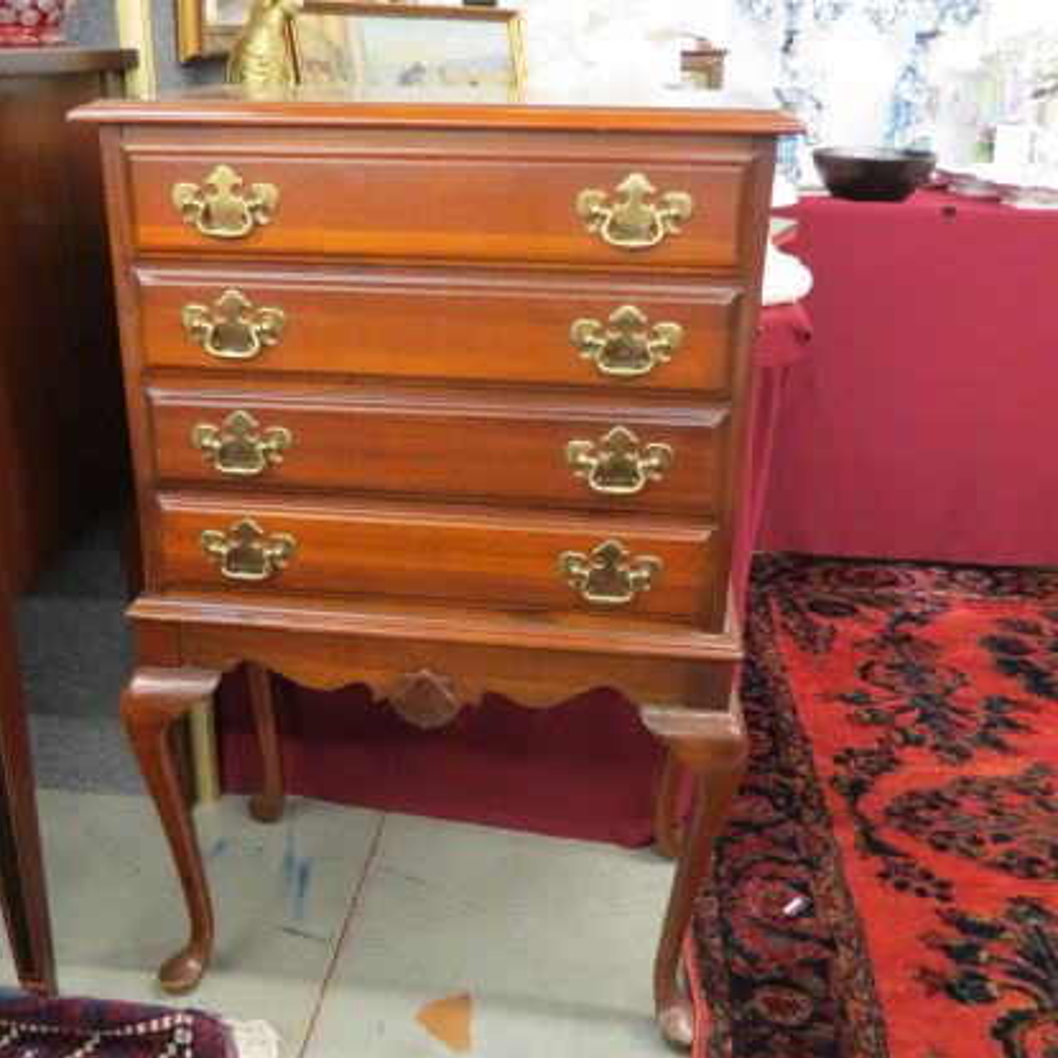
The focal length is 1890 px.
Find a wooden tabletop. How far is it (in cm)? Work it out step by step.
Location: (457, 110)
Endpoints: (80, 110), (799, 126)
Size in the image = sqrt((799 - 80)^2 + (126 - 110)^2) = 719 px
Real size ≈ 57.9 cm
Distance = focal length * real size / size in the image = 1890 * 57.9 / 719 = 152.2 cm
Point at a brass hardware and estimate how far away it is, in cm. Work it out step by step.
Location: (633, 212)
Endpoints: (579, 215), (692, 212)
Size in the image = sqrt((692 - 579)^2 + (215 - 212)^2) = 113 px
Real size ≈ 9.0 cm
Distance = focal length * real size / size in the image = 1890 * 9.0 / 113 = 150.5 cm
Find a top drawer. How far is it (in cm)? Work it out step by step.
Location: (444, 200)
Endpoints: (133, 189), (740, 205)
Size in the image = sqrt((740 - 133)^2 + (205 - 189)^2) = 607 px
Real size ≈ 49.5 cm
Distance = focal length * real size / size in the image = 1890 * 49.5 / 607 = 154.1 cm
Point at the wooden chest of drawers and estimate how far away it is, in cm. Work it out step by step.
Location: (437, 414)
Endpoints: (368, 100), (674, 1041)
Size in the image = sqrt((674 - 368)^2 + (1041 - 100)^2) = 990 px
Real size ≈ 84.2 cm
Distance = focal length * real size / size in the image = 1890 * 84.2 / 990 = 160.7 cm
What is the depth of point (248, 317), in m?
1.60
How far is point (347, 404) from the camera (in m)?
1.63
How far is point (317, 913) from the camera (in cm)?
211.1
